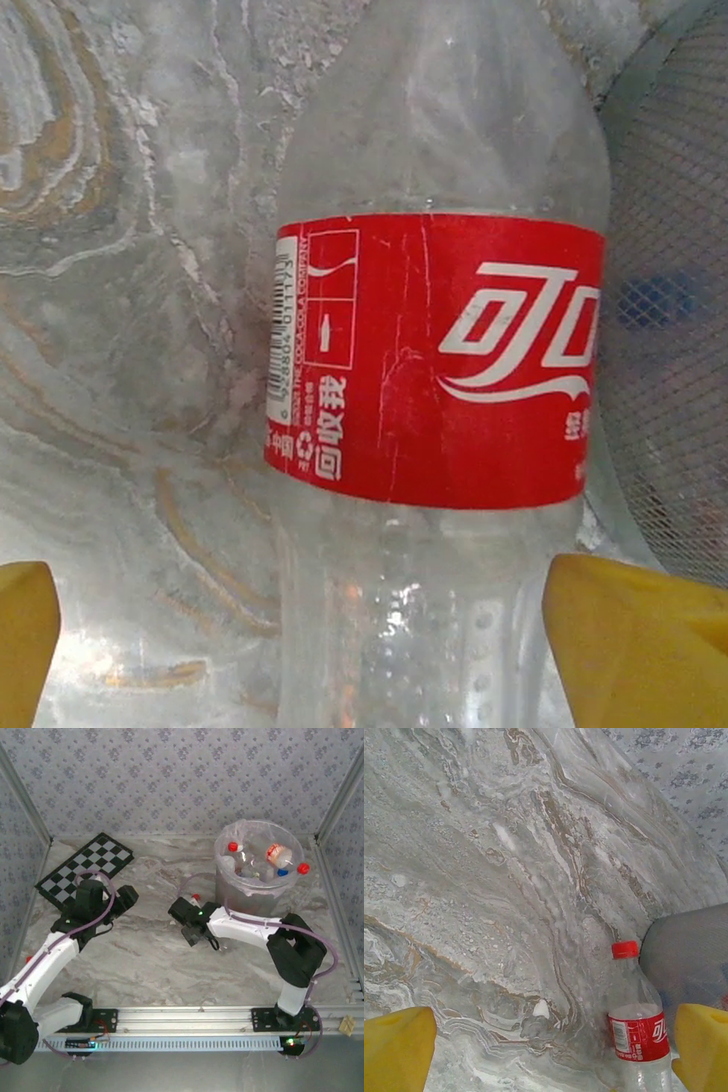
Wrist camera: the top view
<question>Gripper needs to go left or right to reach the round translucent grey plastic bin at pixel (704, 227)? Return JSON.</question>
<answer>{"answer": "right"}</answer>
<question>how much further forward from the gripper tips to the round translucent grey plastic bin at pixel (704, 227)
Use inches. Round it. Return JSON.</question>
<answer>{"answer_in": 2}</answer>
